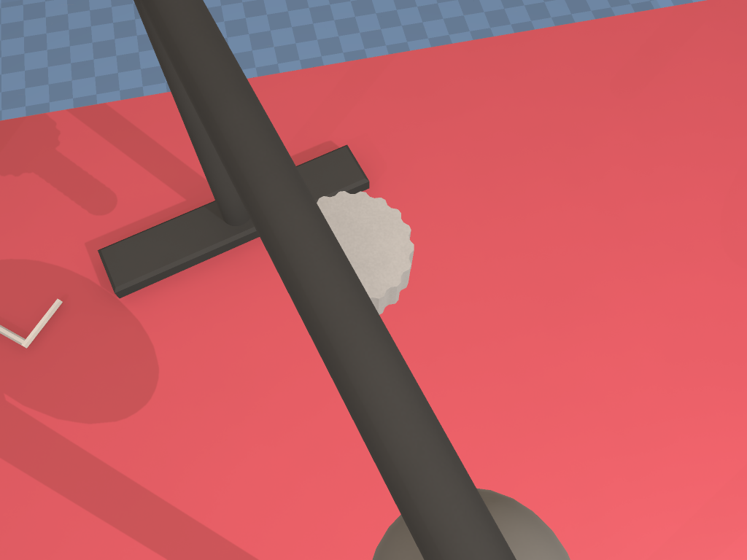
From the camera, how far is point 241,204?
35.9cm

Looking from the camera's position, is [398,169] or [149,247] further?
[398,169]

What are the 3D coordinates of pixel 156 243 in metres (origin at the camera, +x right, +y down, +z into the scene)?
(-0.124, -0.021, 0.370)

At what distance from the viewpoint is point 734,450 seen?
1.117 ft

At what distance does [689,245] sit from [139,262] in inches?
12.71

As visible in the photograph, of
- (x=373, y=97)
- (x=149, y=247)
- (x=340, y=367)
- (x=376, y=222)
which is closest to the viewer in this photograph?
(x=340, y=367)

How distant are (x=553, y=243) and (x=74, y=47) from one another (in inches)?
57.17

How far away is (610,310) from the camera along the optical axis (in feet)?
1.22

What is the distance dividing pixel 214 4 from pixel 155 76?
9.68 inches

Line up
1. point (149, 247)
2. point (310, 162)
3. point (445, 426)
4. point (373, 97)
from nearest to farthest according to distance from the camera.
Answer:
point (445, 426), point (149, 247), point (310, 162), point (373, 97)

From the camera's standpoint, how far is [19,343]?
35.5 cm

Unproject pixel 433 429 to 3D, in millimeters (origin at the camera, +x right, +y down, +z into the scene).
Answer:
(13, 33, 141)

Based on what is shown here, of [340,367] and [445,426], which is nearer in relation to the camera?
[340,367]

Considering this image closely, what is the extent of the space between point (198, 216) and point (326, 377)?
12.1 centimetres

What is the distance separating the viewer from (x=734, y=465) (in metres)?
0.34

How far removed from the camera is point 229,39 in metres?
1.50

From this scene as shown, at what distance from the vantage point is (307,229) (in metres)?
0.16

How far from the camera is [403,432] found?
5.47 inches

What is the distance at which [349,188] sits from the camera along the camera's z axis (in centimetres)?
38.9

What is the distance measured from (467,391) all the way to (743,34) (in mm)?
332

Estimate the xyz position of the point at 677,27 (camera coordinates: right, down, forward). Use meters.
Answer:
(0.215, -0.179, 0.458)

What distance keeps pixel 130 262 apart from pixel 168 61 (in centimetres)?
14.8

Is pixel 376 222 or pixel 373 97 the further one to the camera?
pixel 373 97
